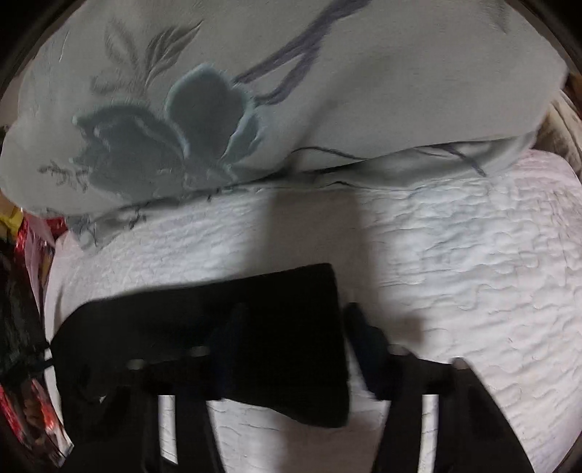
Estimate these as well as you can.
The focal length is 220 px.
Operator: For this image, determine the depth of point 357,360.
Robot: About 8.3 cm from the camera.
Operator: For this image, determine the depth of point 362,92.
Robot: About 7.1 cm from the camera.
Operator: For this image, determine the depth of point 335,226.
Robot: About 13.6 cm from the camera.
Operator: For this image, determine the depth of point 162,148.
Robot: About 9.9 cm from the camera.
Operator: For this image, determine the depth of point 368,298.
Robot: About 11.3 cm from the camera.
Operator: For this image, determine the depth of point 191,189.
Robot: About 16.2 cm from the camera.
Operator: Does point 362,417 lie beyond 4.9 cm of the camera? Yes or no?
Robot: Yes
